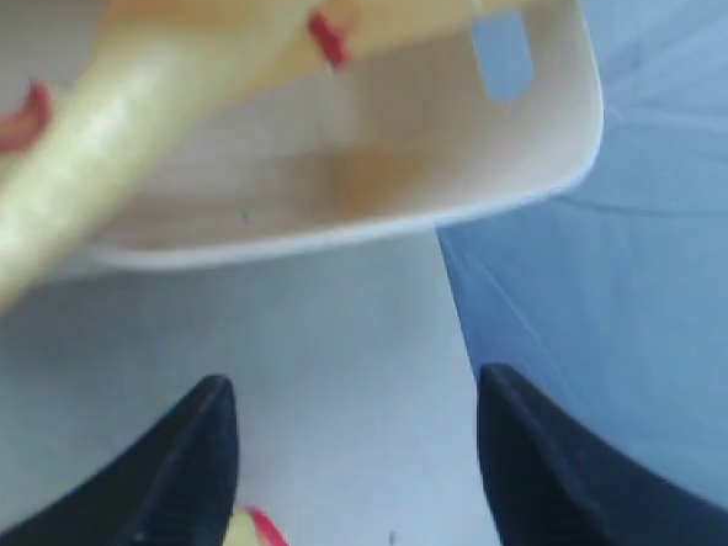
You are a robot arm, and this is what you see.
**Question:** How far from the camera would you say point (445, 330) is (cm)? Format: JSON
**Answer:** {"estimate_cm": 40.2}

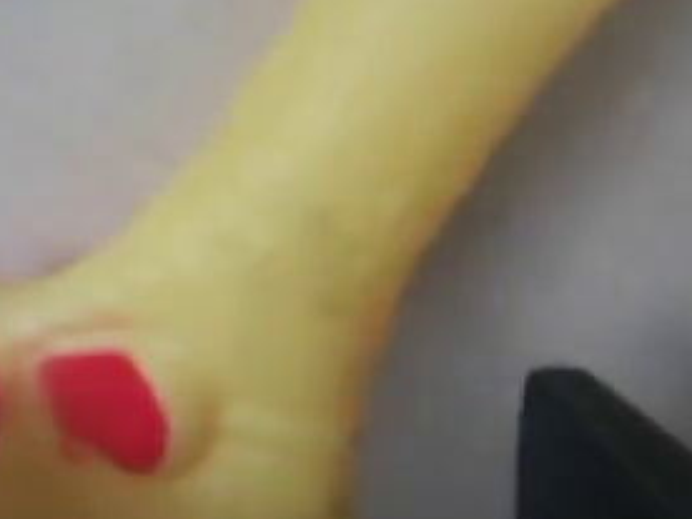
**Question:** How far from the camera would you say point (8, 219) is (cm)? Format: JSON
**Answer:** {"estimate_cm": 15.3}

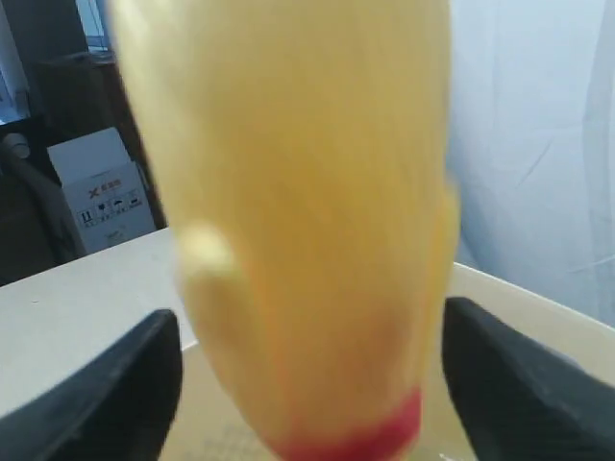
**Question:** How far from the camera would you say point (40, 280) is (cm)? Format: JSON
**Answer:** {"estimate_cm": 65.6}

